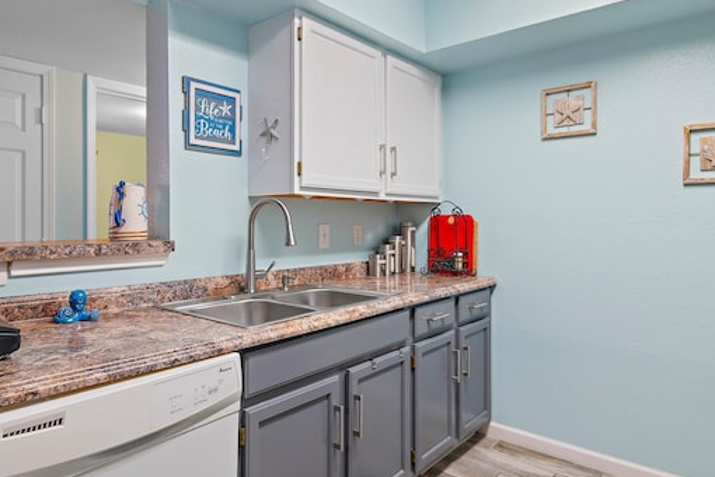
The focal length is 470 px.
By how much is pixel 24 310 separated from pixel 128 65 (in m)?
1.94

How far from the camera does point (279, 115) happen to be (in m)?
1.93

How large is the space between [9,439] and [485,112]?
2.51 meters

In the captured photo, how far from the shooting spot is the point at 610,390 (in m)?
2.28

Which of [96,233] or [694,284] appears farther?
[96,233]

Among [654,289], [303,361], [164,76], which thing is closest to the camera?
[303,361]

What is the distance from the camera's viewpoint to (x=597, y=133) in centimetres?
229

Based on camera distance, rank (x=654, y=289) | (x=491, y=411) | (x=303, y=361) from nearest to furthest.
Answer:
1. (x=303, y=361)
2. (x=654, y=289)
3. (x=491, y=411)

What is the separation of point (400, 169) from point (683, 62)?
1.33 m

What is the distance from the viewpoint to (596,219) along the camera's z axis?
90.9 inches

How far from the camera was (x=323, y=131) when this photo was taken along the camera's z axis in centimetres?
199

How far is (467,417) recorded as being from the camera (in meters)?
2.37

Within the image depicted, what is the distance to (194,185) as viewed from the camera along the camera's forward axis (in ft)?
6.10

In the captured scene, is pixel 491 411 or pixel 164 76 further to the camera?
pixel 491 411

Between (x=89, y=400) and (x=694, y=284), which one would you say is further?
(x=694, y=284)

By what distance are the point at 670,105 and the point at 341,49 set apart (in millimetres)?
1489

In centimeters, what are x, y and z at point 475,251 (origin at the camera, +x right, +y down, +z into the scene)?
(68, 8, 269)

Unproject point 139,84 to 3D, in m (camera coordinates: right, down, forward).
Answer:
(-1.50, -1.06, 3.19)

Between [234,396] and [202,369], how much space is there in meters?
0.14

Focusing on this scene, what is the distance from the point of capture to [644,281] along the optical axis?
7.19ft

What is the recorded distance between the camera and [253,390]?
4.32 feet

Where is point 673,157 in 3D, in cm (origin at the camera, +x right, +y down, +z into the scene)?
(140, -36, 211)

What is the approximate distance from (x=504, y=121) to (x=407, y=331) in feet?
4.45
